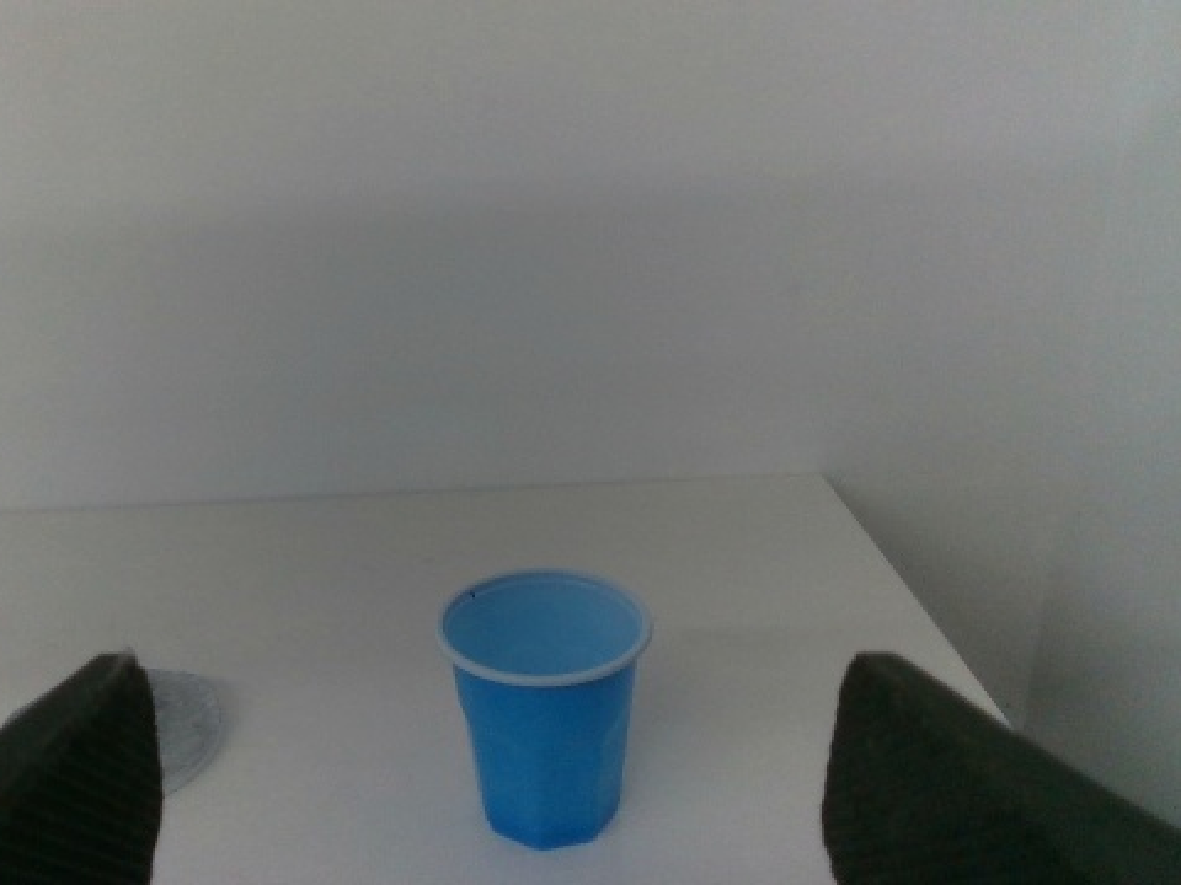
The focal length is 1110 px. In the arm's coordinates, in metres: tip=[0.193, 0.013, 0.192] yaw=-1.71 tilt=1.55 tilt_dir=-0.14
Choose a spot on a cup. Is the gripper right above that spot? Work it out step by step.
Cup: at (552, 741)
Where the gripper would land: below the picture
Gap right in the picture: about 0.028 m
Gap up in the picture: about 0.200 m
Picture right, in the arm's axes = (cos(yaw), sin(yaw)) = (cos(-1.71), sin(-1.71)) = (-0.139, -0.990)
Picture up, in the arm's axes = (-sin(yaw), cos(yaw)) = (0.990, -0.139)
Move = gap right * picture right + gap up * picture up = 0.028 * (-0.139, -0.990) + 0.200 * (0.990, -0.139) = (0.194, -0.056) m
New position = tip + move = (0.193, 0.013) + (0.194, -0.056) = (0.387, -0.043) m
Distance to move = sqrt(0.194^2 + (-0.056)^2) = 0.202 m
Lined up (within 0.02 m)? 0.202 >= 0.02, so no
